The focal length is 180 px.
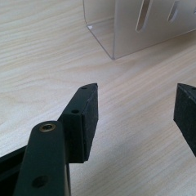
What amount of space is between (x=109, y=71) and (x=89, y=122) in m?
0.10

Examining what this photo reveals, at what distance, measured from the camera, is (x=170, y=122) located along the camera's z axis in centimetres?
14.4

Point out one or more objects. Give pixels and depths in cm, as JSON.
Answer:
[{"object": "rack", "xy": [128, 28], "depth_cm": 15.6}]

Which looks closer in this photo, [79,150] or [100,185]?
[79,150]

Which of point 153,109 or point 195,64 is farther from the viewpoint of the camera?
point 195,64

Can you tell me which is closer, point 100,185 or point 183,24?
point 100,185

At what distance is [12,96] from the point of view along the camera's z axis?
16.4 cm

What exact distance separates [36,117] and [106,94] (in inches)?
2.40

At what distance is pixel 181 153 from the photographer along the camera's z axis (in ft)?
0.42

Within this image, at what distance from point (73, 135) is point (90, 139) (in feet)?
0.04

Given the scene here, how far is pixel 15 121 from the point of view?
0.15 meters

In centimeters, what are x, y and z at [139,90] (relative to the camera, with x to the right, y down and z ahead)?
(4.0, -0.7, 16.3)

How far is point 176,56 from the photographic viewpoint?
18.7 centimetres

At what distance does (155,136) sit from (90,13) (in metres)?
0.17

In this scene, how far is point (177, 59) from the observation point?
0.18 metres

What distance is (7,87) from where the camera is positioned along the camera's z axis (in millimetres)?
169

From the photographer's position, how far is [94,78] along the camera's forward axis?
0.17 metres

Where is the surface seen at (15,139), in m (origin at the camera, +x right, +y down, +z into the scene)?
(-0.061, 0.031, 0.143)
